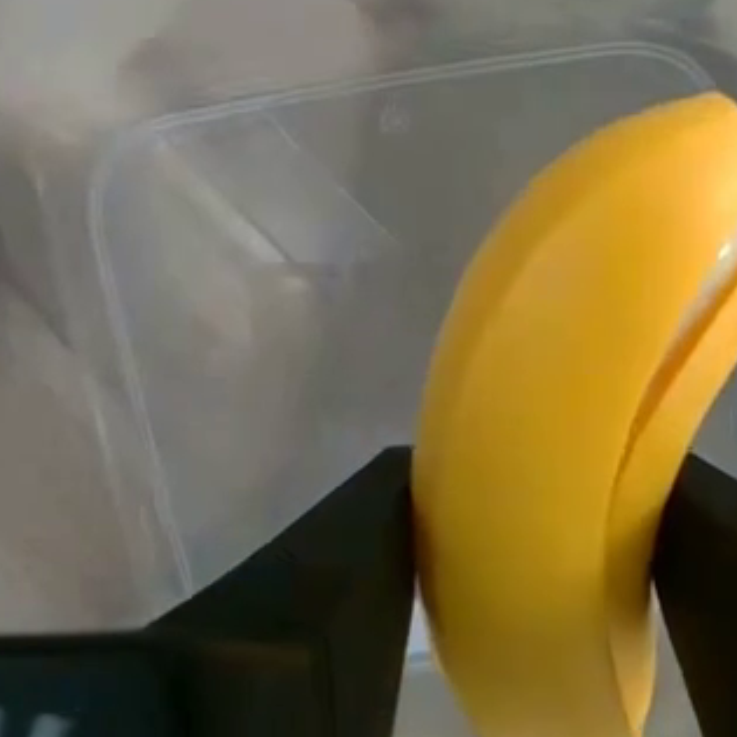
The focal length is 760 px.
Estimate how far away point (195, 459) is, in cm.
16.0
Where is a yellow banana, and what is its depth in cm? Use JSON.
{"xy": [586, 356], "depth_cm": 8.1}
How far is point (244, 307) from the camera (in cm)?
15.4
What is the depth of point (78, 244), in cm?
15.1
